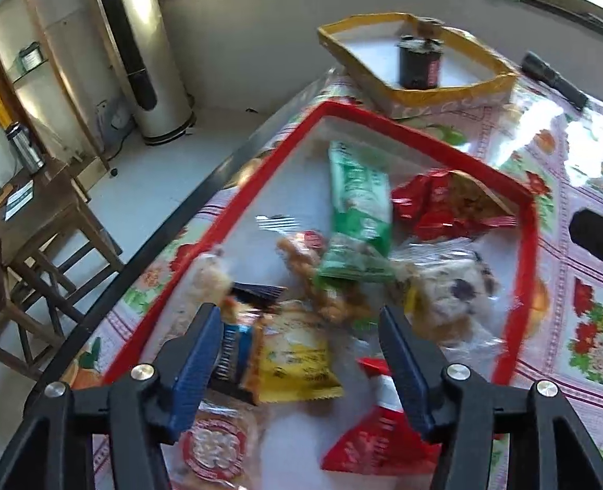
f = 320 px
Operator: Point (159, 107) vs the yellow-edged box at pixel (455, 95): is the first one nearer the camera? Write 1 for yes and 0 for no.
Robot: 0
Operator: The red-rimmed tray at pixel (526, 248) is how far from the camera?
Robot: around 19.7cm
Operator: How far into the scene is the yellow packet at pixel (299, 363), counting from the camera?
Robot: around 16.7cm
